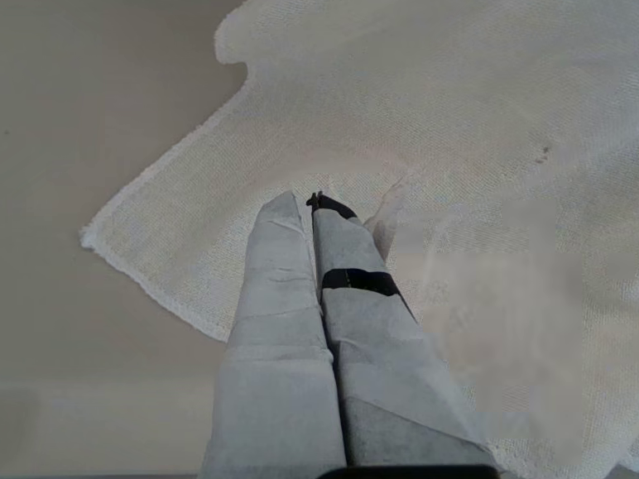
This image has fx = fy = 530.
viewer distance to the white cloth near (x=521, y=101): 17.0 cm
pixel (x=543, y=161) observed depth: 17.4 cm
pixel (x=498, y=47) distance to camera: 16.0 cm
